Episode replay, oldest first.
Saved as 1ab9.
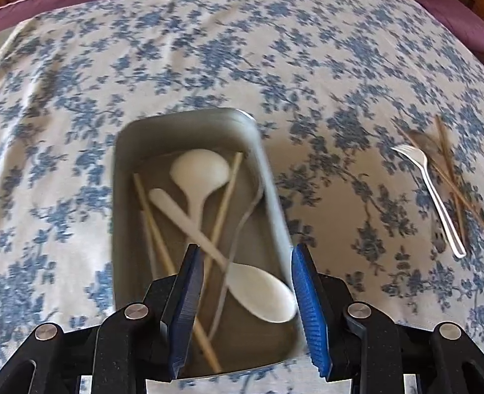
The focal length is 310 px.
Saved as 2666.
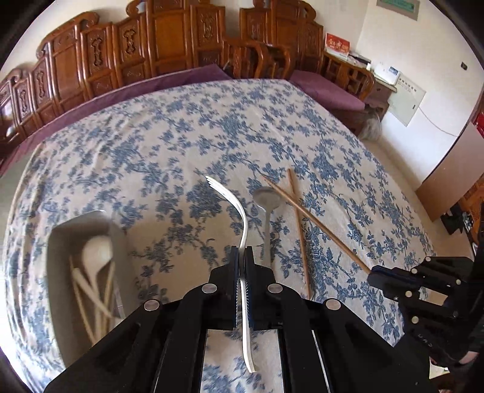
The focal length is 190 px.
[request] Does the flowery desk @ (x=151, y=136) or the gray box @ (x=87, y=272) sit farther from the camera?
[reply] That's the flowery desk.
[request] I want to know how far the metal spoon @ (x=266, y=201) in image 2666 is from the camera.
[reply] Depth: 272 mm.
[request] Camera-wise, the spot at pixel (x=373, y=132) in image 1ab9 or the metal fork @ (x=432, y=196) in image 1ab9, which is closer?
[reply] Looks like the metal fork @ (x=432, y=196) in image 1ab9.
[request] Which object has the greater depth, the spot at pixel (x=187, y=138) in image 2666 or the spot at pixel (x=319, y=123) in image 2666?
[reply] I think the spot at pixel (x=319, y=123) in image 2666.
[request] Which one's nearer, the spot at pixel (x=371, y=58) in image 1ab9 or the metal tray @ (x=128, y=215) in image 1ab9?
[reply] The metal tray @ (x=128, y=215) in image 1ab9 is closer to the camera.
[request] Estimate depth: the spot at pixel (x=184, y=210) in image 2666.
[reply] Roughly 252 mm.
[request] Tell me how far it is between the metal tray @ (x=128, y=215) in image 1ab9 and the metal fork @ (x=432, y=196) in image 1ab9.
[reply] That's roughly 296 mm.
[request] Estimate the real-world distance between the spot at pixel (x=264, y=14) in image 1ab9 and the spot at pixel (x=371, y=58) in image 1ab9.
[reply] It's about 202 mm.
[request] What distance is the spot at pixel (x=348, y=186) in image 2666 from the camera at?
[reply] About 308 mm from the camera.
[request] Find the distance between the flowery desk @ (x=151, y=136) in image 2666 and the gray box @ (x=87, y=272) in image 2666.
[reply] I get 286 mm.
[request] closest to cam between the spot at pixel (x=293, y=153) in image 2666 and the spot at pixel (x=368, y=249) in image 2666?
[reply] It looks like the spot at pixel (x=368, y=249) in image 2666 is nearer.
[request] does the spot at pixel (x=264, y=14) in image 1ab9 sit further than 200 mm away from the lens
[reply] Yes.
